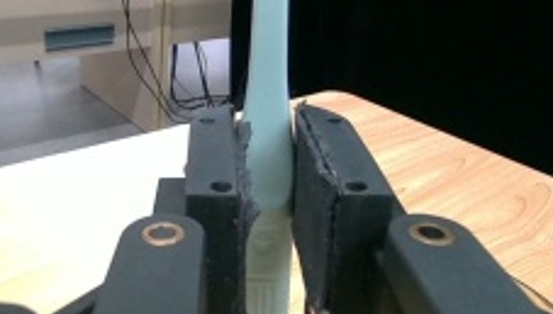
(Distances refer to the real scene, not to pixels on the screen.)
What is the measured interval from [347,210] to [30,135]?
1.794 m

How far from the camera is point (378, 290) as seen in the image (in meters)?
0.082

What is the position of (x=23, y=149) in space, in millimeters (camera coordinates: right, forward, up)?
(-800, 1589, 21)

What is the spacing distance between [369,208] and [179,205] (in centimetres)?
2.9

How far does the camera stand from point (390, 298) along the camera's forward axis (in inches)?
3.10

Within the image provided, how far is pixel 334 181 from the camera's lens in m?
0.082

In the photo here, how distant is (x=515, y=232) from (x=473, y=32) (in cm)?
95.9

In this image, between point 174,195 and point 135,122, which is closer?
point 174,195

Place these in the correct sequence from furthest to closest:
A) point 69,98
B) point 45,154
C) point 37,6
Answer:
point 69,98 > point 45,154 > point 37,6

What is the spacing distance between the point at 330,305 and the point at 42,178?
33.9 centimetres

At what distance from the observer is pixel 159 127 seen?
1766mm

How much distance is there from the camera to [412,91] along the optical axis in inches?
55.85

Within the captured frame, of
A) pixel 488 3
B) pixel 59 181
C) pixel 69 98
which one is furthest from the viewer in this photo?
pixel 69 98

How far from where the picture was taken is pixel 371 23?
1478 mm

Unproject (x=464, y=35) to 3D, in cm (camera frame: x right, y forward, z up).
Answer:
(43.0, 126.6, 28.4)

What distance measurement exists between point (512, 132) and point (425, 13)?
351 mm

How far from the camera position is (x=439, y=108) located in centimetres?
136.9

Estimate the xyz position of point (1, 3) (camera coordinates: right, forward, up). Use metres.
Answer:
(-0.706, 1.260, 0.393)

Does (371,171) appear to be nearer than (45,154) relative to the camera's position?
Yes

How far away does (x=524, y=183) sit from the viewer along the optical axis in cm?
46.7

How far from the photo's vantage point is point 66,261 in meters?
0.298

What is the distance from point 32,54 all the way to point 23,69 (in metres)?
0.937

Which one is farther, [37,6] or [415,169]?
[37,6]
